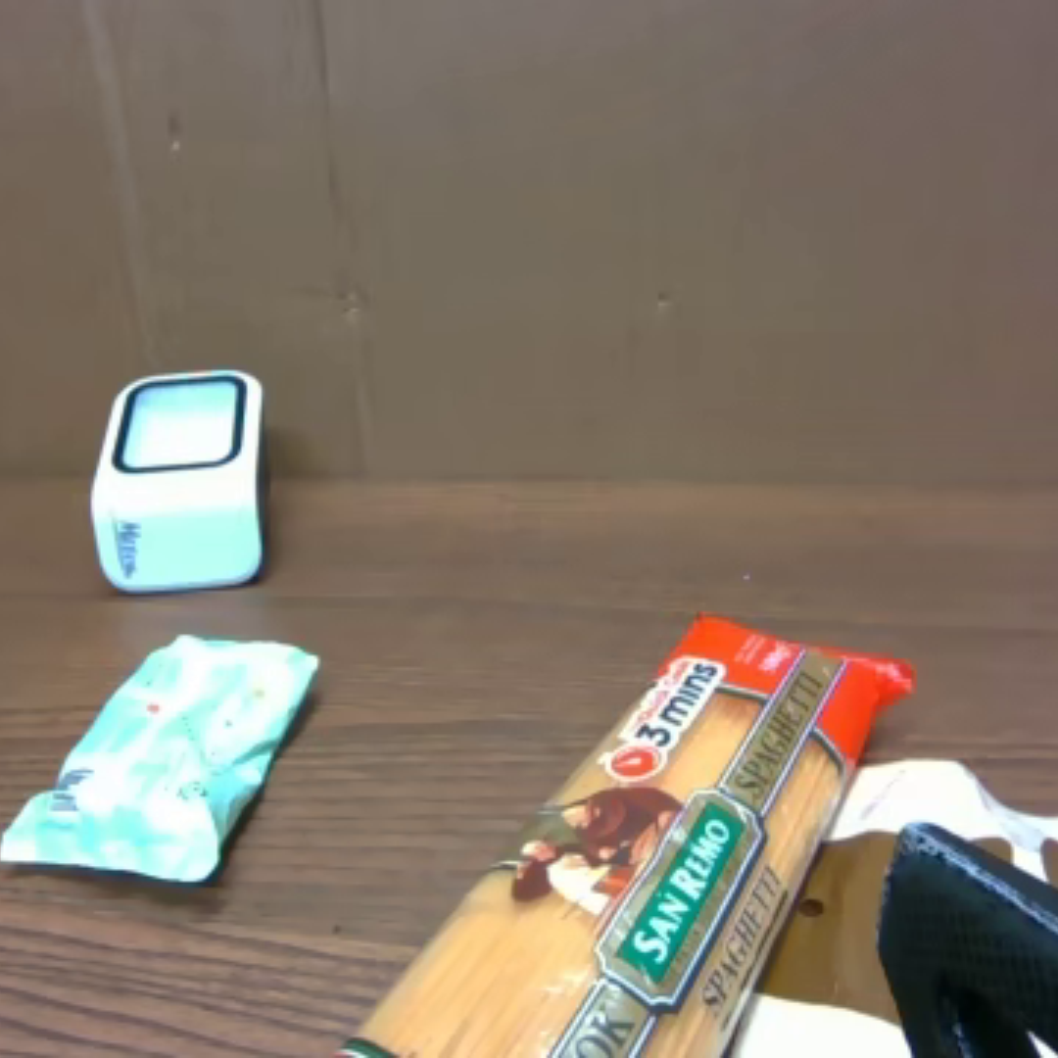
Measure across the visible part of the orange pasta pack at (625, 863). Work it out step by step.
Actual size: about 7.7 cm
Opposite edges: (553, 804), (756, 970)
Size in pixels = sqrt((756 - 553)^2 + (970 - 804)^2) = 262 px
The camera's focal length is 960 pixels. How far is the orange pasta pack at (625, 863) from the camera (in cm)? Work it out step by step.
Depth = focal length * actual size / size in pixels = 960 * 7.7 / 262 = 28.2 cm
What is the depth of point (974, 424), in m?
0.571
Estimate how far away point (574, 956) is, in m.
0.260
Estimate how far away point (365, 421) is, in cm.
65.0
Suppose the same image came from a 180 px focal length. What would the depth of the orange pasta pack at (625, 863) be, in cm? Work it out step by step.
Depth = focal length * actual size / size in pixels = 180 * 7.7 / 262 = 5.3 cm
